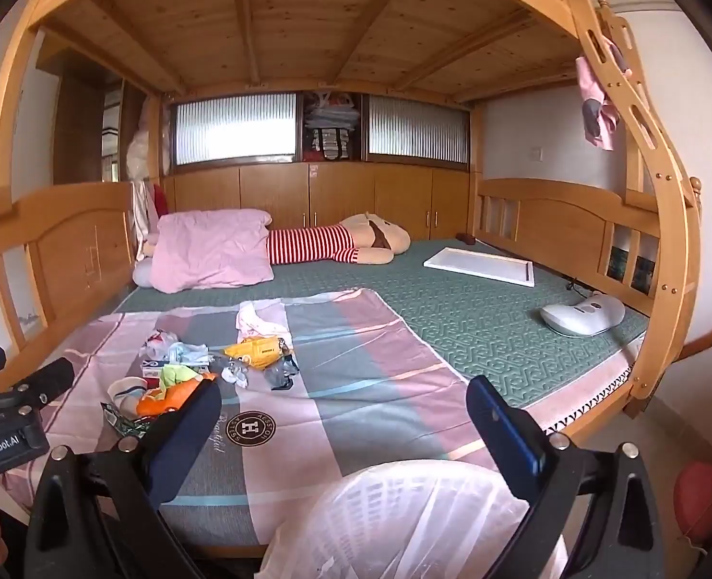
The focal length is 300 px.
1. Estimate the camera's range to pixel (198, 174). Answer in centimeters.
Roughly 136.6cm
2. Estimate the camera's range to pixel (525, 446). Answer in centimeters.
Roughly 6.7cm
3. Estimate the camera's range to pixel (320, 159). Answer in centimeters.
Roughly 161.9cm
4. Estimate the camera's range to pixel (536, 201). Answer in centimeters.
Roughly 127.6cm
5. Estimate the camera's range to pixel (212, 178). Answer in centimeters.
Roughly 139.7cm
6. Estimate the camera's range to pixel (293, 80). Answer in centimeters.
Roughly 127.6cm
